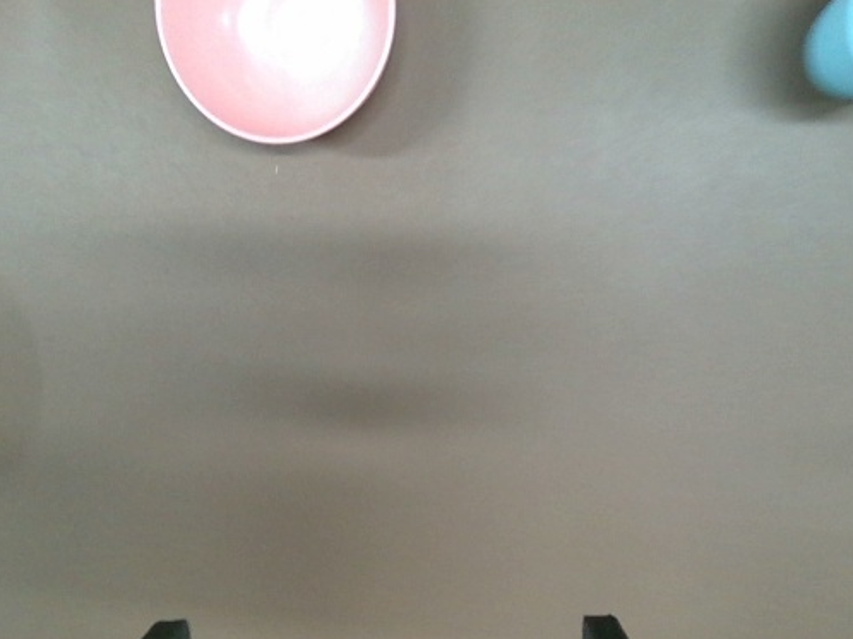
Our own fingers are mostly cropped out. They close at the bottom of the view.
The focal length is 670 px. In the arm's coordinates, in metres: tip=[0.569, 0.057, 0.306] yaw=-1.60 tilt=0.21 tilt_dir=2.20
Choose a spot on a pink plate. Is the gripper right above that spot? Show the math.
Pink plate: at (276, 52)
Where the gripper would land: (488, 366)
Gap right in the picture ≈ -0.133 m
Gap up in the picture ≈ 0.201 m
Picture right, in the arm's axes = (cos(yaw), sin(yaw)) = (cos(-1.60), sin(-1.60)) = (-0.029, -1.000)
Picture up, in the arm's axes = (-sin(yaw), cos(yaw)) = (1.000, -0.029)
Move = gap right × picture right + gap up × picture up = -0.133 × (-0.029, -1.000) + 0.201 × (1.000, -0.029) = (0.205, 0.127) m
Target = tip + move = (0.569, 0.057) + (0.205, 0.127) = (0.774, 0.184) m
Distance to move = √(0.205² + 0.127²) = 0.241 m
Lined up (within 0.02 m)? 0.241 ≥ 0.02, so no
